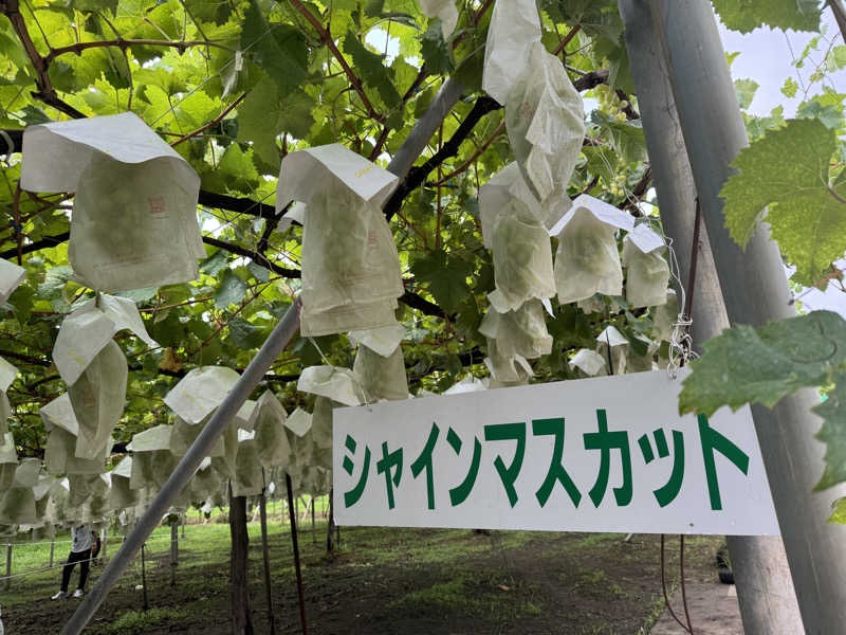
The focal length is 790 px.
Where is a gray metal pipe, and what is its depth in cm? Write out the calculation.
Location: (425, 128)
Opposite edges: (393, 174), (457, 82)
Apparent size = √((457 − 393)² + (174 − 82)²) = 112 px
Real size ≈ 32.0 cm
Depth = focal length × real size ÷ apparent size = 790 × 32.0 ÷ 112 = 225.7 cm
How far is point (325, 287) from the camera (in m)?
2.088
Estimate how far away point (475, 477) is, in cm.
234.9
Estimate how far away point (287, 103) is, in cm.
250.8
